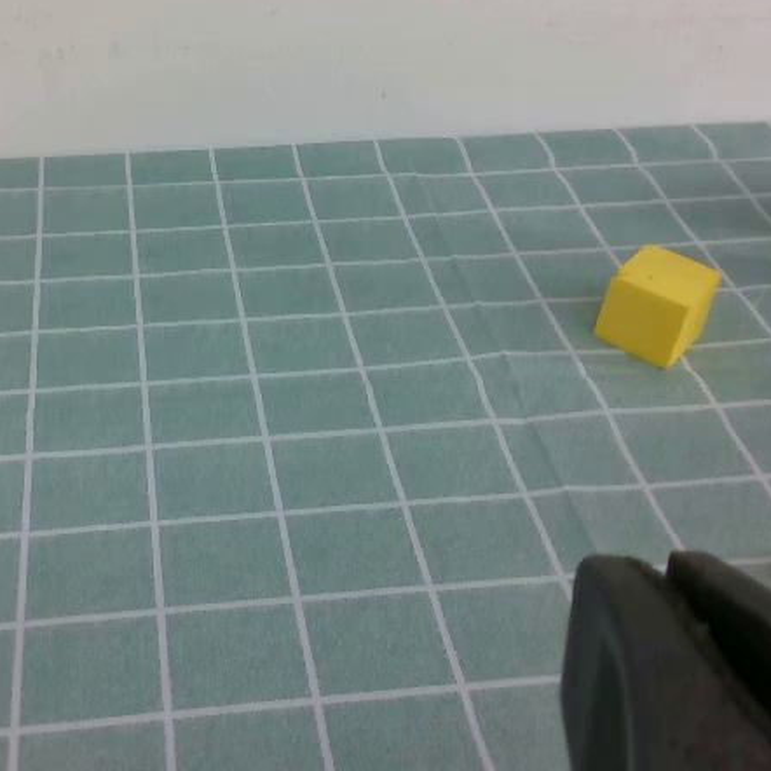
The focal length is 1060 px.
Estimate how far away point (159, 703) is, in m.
0.342
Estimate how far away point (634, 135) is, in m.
0.641
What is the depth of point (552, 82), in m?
0.627
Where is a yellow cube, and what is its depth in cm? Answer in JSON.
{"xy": [660, 295], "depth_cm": 45.7}
